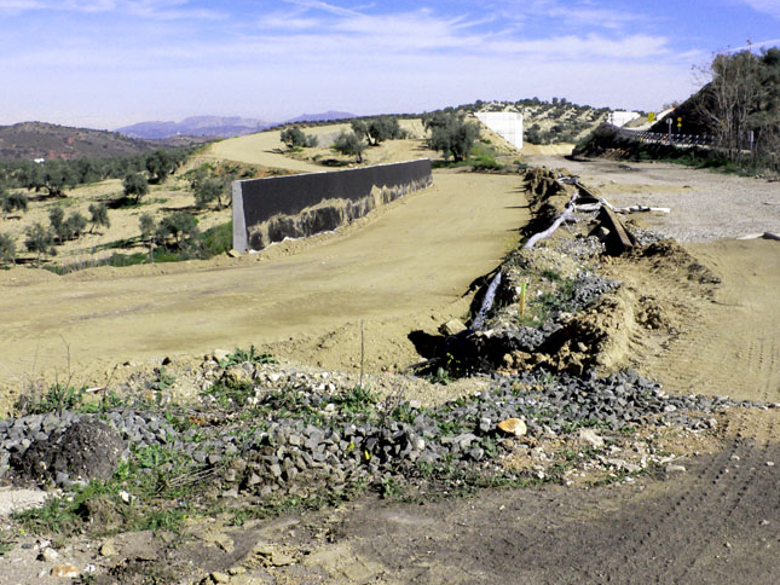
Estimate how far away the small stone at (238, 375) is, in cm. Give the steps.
Edges: (222, 377), (251, 377)
Real size ≈ 29.6 cm
Apparent size = 251 - 222 = 29 px
Focal length ≈ 770 px
Distance = focal length × real size / apparent size = 770 × 29.6 / 29 = 785.9 cm
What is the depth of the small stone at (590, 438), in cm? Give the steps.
Edges: (578, 432), (604, 445)
Real size ≈ 23.8 cm
Apparent size = √((604 - 578)² + (445 - 432)²) = 29 px
Distance = focal length × real size / apparent size = 770 × 23.8 / 29 = 631.9 cm
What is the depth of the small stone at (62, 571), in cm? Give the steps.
Edges: (49, 571), (79, 573)
Real size ≈ 16.2 cm
Apparent size = √((79 - 49)² + (573 - 571)²) = 30 px
Distance = focal length × real size / apparent size = 770 × 16.2 / 30 = 415.8 cm
